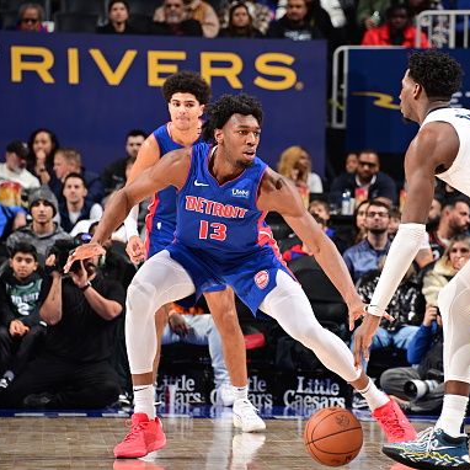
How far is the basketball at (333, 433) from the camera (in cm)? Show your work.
Edge pixels: (303, 436), (363, 436)
Physical size ≈ 26.7 cm
Size in the image = 363 - 303 = 60 px
Focal length ≈ 1940 px
Distance from the camera = focal length · physical size / size in the image = 1940 · 26.7 / 60 = 863.3 cm
